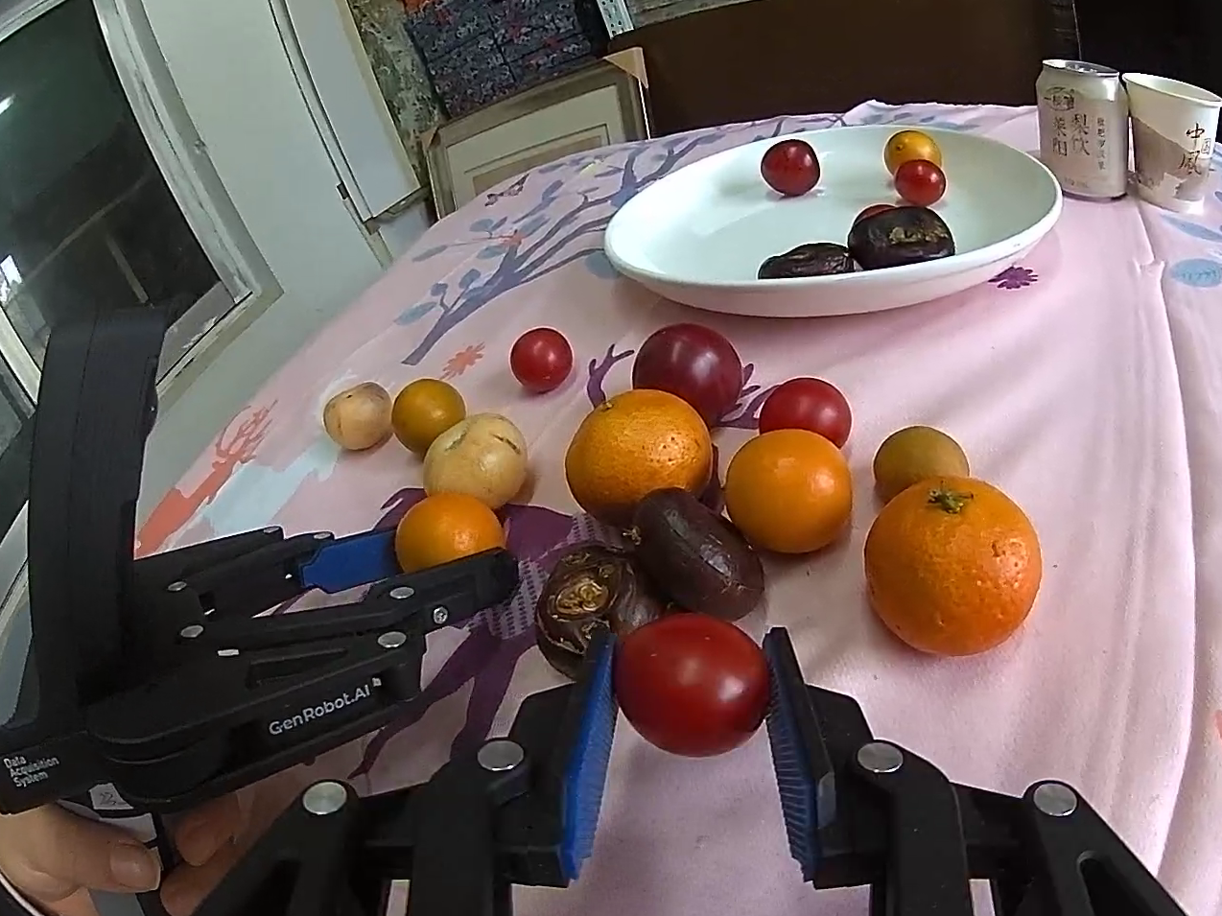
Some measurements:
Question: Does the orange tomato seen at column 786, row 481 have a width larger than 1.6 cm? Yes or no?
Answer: yes

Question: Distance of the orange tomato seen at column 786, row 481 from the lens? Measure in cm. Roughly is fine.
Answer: 16 cm

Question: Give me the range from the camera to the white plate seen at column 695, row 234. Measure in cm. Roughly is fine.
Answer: 34 cm

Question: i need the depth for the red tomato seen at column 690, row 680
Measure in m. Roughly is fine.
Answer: 0.10 m

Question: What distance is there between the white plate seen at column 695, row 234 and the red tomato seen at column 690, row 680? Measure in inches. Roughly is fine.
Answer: 12 in

